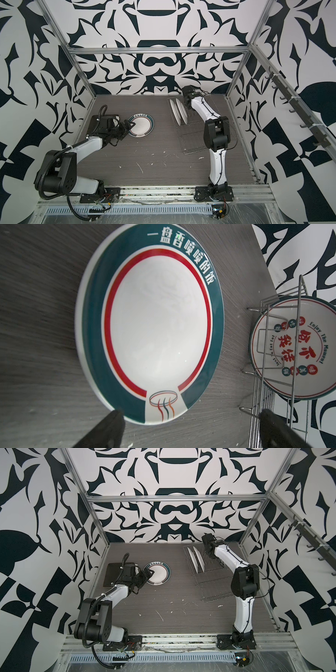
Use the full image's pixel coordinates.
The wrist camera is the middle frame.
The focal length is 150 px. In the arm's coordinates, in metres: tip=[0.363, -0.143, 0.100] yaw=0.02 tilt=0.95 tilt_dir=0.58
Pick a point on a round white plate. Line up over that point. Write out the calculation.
Round white plate: pixel (154, 323)
Spot straight below the gripper: (126, 389)
Offset right in the image ≈ 0.037 m
Offset up in the image ≈ 0.057 m
Image right, in the arm's axes = (cos(yaw), sin(yaw)) = (cos(0.02), sin(0.02)) = (1.000, 0.020)
Image up, in the arm's axes = (-sin(yaw), cos(yaw)) = (-0.020, 1.000)
Move = offset right · image right + offset up · image up = 0.037 · (1.000, 0.020) + 0.057 · (-0.020, 1.000) = (0.036, 0.058) m
Goal = tip + move = (0.363, -0.143) + (0.036, 0.058) = (0.399, -0.085) m
Length of the move = √(0.036² + 0.058²) = 0.068 m
Already lined up (within 0.02 m)? 0.068 ≥ 0.02, so no
